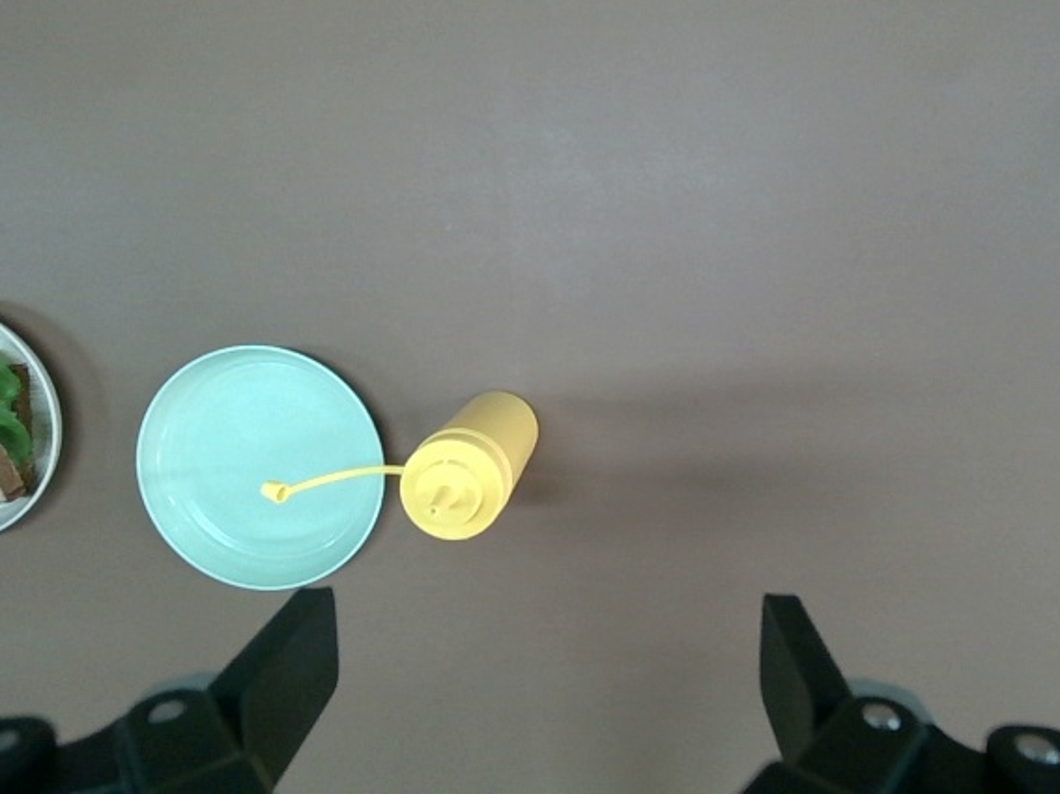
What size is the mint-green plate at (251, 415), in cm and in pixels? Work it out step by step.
Real size ≈ 19.7 cm
Edge pixels: (260, 346), (260, 589)
Size in the image = 589 - 346 = 243 px
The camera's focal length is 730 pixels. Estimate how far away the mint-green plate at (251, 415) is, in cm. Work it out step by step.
Distance from the camera = focal length * real size / size in the image = 730 * 19.7 / 243 = 59.2 cm
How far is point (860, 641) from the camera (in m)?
0.594
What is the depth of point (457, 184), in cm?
56.4
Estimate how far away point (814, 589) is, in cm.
59.0
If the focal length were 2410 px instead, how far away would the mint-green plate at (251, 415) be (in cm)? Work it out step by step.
Distance from the camera = focal length * real size / size in the image = 2410 * 19.7 / 243 = 195.4 cm
